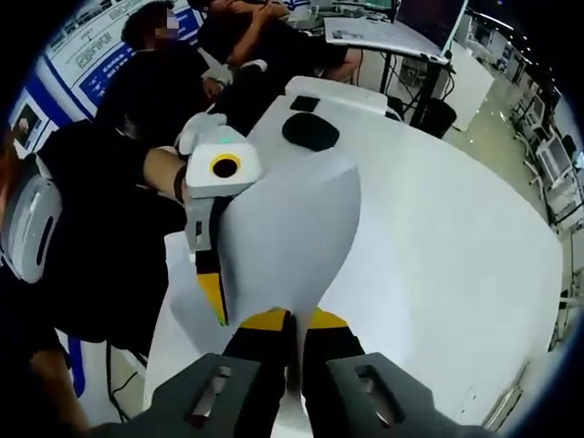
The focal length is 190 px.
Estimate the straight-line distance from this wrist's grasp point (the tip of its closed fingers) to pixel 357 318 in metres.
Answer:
0.124

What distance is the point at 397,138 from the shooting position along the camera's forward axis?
11.41 inches

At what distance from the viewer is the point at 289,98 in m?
0.350

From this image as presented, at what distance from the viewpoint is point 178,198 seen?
250 mm

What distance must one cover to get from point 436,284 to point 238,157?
29.1 cm

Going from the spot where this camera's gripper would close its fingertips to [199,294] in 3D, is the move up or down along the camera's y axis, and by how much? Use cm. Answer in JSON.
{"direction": "down", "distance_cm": 4.7}

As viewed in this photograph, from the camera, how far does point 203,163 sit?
0.148 m

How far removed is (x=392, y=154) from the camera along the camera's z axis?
279 millimetres

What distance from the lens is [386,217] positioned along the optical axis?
0.246 metres

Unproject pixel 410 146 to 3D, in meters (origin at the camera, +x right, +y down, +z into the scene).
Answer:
(0.213, -0.136, 0.282)

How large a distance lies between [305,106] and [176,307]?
1.395ft

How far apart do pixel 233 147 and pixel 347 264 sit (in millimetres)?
187

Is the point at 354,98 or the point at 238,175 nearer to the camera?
the point at 238,175

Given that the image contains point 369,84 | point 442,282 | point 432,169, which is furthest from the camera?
point 369,84

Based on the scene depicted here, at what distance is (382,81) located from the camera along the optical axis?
95.3 centimetres

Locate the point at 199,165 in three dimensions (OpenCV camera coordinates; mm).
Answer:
(-81, -48, 148)

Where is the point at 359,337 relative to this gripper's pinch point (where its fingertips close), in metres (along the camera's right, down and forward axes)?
(0.072, 0.089, 0.071)

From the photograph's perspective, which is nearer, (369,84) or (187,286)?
(187,286)

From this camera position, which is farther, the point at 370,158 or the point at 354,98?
the point at 354,98

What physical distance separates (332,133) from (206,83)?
30.12 inches

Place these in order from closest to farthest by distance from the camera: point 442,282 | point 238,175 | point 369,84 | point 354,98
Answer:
point 238,175 → point 442,282 → point 354,98 → point 369,84

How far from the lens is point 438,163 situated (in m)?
0.264

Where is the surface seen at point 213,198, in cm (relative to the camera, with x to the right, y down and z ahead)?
(-8.0, -2.3, 18.1)

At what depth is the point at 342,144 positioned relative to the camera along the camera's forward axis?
0.971 feet

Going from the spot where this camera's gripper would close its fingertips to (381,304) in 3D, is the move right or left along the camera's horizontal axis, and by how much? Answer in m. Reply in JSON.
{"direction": "right", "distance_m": 0.102}

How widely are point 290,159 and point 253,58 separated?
0.855m

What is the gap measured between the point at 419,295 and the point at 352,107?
354 mm
